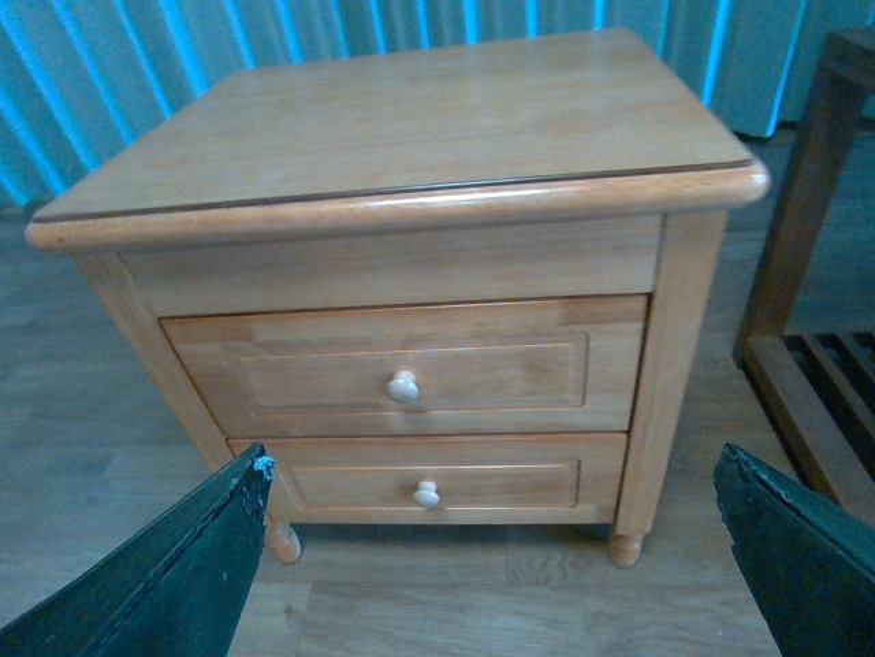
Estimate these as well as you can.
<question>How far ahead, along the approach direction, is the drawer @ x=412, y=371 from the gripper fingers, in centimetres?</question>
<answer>29.0</answer>
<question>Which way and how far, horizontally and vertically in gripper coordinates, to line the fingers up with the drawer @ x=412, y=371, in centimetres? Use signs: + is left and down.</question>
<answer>[+3.0, +17.5]</answer>
